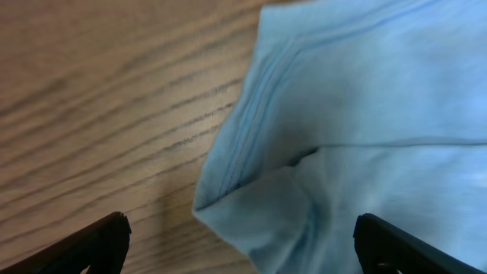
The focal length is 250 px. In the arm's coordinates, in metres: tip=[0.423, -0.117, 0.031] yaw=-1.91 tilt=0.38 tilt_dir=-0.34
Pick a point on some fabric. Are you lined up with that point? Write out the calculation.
Fabric: at (351, 140)
Going straight down, the gripper lands at: (241, 197)
Offset right in the picture: about 0.058 m
Offset up in the picture: about 0.031 m
Picture right, in the arm's axes = (cos(yaw), sin(yaw)) = (cos(-1.91), sin(-1.91)) = (-0.333, -0.943)
Picture up, in the arm's axes = (-sin(yaw), cos(yaw)) = (0.943, -0.333)
Move = offset right * picture right + offset up * picture up = 0.058 * (-0.333, -0.943) + 0.031 * (0.943, -0.333) = (0.010, -0.065) m
New position = tip + move = (0.423, -0.117) + (0.010, -0.065) = (0.433, -0.182) m
Length of the move = sqrt(0.010^2 + (-0.065)^2) = 0.066 m
Lined up (within 0.02 m)? 0.066 >= 0.02, so no
